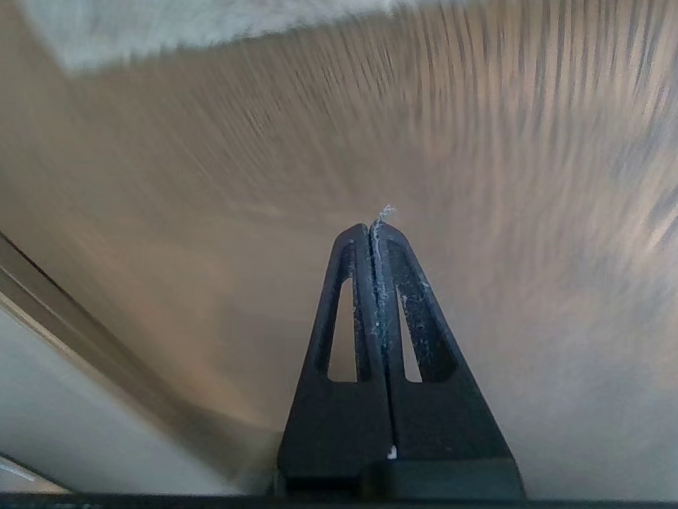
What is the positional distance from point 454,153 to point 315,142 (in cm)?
8.3

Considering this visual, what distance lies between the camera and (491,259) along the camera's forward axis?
27.8cm

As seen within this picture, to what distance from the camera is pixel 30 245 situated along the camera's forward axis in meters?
0.63

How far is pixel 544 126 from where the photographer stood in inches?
8.03

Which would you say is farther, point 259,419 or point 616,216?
point 259,419

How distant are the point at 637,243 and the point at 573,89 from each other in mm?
90

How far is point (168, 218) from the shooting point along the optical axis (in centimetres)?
42.0

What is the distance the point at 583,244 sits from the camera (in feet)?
0.79

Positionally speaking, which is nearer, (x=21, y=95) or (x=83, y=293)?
(x=21, y=95)

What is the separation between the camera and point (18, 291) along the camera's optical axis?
2.129 feet

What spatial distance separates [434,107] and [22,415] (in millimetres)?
787

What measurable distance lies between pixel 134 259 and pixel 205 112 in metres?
0.29

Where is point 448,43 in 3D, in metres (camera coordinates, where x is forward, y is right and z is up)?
(0.195, 0.046, 0.090)

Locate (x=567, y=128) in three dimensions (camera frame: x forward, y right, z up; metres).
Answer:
(0.200, 0.100, 0.055)

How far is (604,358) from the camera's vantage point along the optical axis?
29.6cm

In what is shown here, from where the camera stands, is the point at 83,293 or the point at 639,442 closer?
the point at 639,442

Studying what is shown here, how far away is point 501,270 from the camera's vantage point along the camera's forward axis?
0.919 feet

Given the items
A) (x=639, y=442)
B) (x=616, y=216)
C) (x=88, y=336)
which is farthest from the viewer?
(x=88, y=336)

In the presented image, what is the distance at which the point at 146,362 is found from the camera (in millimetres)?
846

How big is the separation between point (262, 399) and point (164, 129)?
0.49m

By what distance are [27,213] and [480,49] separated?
569mm

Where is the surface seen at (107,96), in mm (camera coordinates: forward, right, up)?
(323, -167, 113)

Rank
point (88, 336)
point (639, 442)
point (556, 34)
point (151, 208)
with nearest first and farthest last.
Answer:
point (556, 34) → point (639, 442) → point (151, 208) → point (88, 336)
